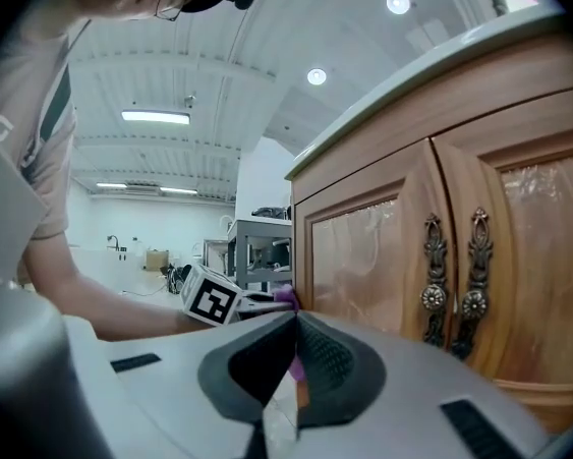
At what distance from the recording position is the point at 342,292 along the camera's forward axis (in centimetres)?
21.1

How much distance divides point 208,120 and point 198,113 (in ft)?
0.713

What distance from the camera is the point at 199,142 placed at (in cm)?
288.3

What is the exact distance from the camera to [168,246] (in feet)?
14.559

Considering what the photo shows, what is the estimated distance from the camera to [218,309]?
0.626 feet

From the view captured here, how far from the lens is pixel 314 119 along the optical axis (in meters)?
5.535

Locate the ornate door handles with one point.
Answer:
(473, 303)

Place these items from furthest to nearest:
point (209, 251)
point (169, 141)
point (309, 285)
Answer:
point (169, 141) > point (209, 251) > point (309, 285)

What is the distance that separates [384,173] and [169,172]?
5.421m

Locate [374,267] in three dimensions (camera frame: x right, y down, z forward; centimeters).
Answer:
(10.8, 4.6, 17.0)

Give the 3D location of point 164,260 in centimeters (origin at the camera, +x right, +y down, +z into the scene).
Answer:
(-373.5, 88.0, 398.5)

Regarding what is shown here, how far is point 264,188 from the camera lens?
382.8cm

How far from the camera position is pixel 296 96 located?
444.3 centimetres

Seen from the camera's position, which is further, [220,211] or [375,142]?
[220,211]

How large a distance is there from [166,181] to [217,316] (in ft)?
18.364

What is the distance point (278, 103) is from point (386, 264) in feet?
8.306

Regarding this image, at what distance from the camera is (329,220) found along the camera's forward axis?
0.253 meters

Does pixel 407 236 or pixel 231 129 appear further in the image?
pixel 231 129
